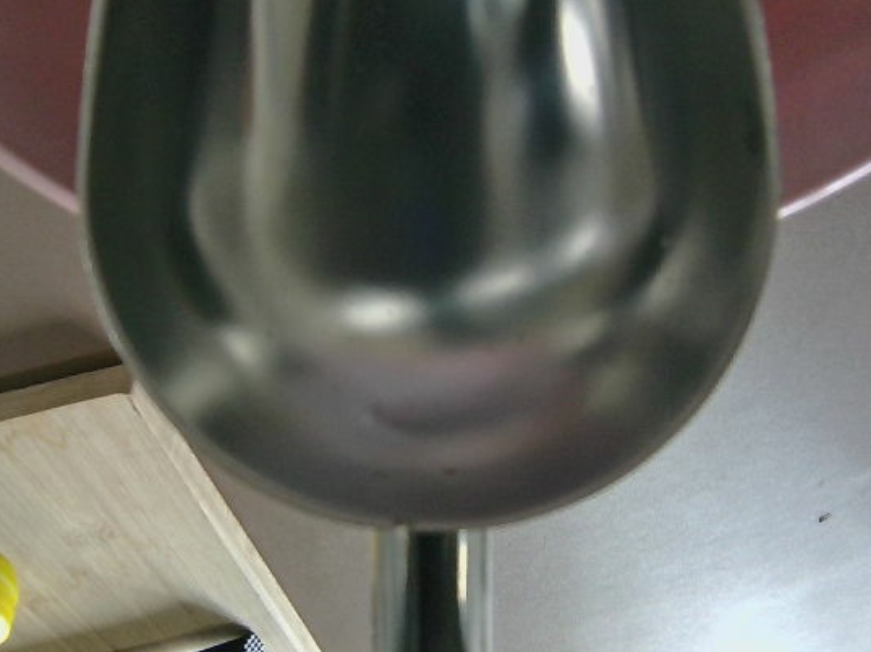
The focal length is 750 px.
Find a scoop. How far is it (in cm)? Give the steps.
Location: (429, 199)
Endpoints: (91, 254), (768, 254)
Size in pixels = 768 - 91 = 677 px
Real size ≈ 12.1 cm
Depth = focal length · real size / size in pixels = 750 · 12.1 / 677 = 13.4 cm
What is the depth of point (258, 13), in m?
0.119
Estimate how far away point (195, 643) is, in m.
0.372
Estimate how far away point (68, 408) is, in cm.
26.1
